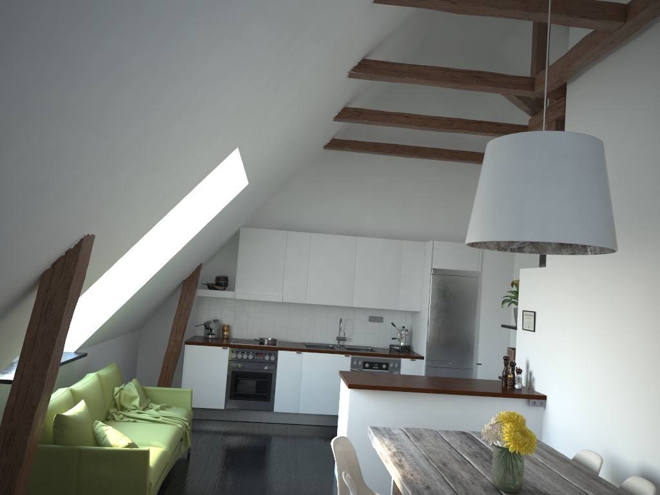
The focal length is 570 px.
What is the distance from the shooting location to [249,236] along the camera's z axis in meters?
7.25

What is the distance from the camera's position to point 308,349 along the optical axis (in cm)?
698

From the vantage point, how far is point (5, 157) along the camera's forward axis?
171 centimetres

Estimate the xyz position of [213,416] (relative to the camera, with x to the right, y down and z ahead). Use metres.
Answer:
(-1.40, 2.03, 6.85)

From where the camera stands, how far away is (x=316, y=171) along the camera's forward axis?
7.85 metres

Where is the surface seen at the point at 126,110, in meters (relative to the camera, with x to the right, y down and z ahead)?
(-0.75, -0.50, 2.10)

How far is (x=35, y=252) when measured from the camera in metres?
2.49

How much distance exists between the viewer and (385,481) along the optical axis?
4.68 m

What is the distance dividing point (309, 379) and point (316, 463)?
154 cm

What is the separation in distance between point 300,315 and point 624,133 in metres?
4.78

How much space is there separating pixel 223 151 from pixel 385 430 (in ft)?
6.86

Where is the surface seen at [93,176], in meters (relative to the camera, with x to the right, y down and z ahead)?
(-0.96, -0.29, 2.33)

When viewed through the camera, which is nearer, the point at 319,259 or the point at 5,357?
the point at 5,357

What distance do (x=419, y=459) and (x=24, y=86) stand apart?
2.62 m

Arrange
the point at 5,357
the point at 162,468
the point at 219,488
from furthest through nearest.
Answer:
the point at 219,488 → the point at 162,468 → the point at 5,357

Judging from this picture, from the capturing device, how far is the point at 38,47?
143cm

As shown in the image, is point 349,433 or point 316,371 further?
point 316,371

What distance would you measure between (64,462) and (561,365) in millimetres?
3667

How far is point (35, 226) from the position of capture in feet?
7.47

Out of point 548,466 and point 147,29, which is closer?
point 147,29

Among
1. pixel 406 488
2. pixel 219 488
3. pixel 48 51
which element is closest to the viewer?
pixel 48 51

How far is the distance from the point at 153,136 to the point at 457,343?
5.42 m

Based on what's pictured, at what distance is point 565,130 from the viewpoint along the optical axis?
4829 millimetres
